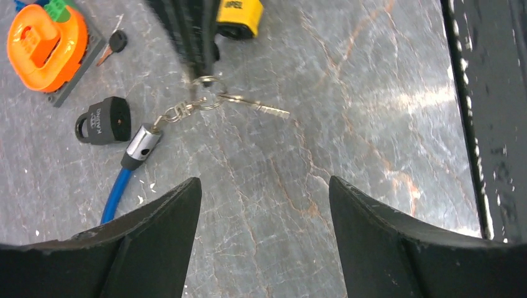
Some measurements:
Operator: In the real world, how wide is the black padlock at x=103, y=125?
Robot: approximately 5.3 centimetres
Operator: Quick check: how far is the black padlock at x=103, y=125 from the key at x=256, y=105?
Robot: approximately 19.4 centimetres
